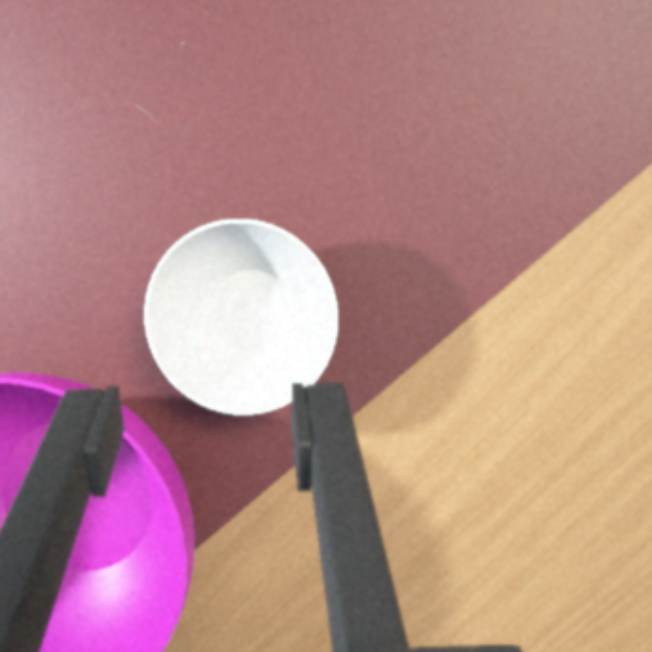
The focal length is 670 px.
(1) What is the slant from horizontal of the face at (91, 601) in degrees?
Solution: 43
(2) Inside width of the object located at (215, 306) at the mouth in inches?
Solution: 3
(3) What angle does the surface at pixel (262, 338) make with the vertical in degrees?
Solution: 88
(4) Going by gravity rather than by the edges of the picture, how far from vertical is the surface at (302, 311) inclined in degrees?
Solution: 41
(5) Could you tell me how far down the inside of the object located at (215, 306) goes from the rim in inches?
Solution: 1
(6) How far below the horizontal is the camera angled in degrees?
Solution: 81
